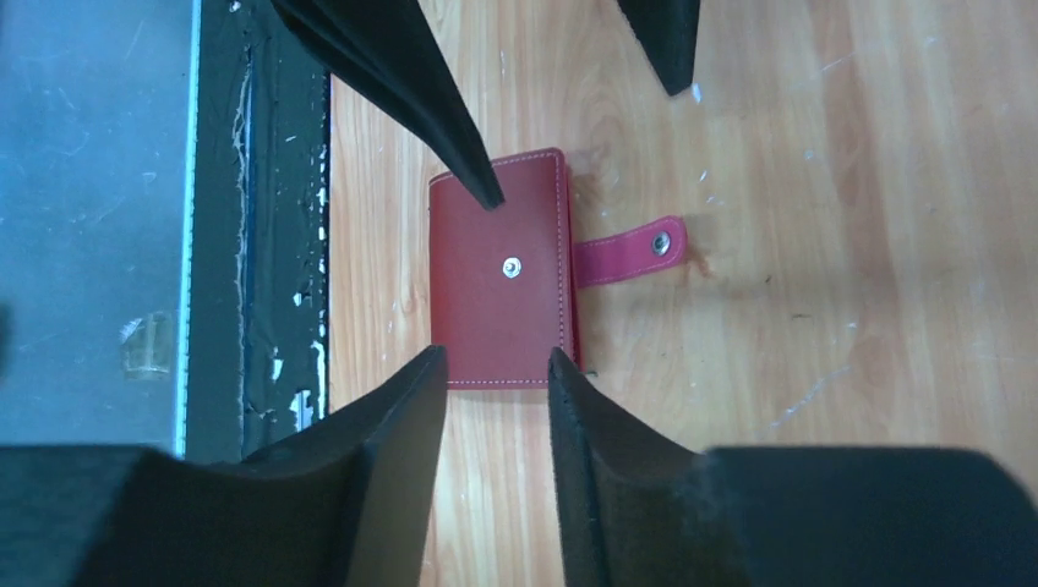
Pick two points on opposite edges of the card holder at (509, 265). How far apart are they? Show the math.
Physical span ≈ 11.4 cm
Opposite edges: (430, 271), (679, 264)
Apparent span = √((679 − 430)² + (271 − 264)²) = 249 px
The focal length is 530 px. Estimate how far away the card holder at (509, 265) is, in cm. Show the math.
Distance = focal length × physical span ÷ apparent span = 530 × 11.4 ÷ 249 = 24.3 cm
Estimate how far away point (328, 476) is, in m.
0.061
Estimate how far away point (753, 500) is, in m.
0.031
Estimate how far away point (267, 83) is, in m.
0.350
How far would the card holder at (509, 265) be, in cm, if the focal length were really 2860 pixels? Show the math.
Distance = focal length × physical span ÷ apparent span = 2860 × 11.4 ÷ 249 = 130.9 cm
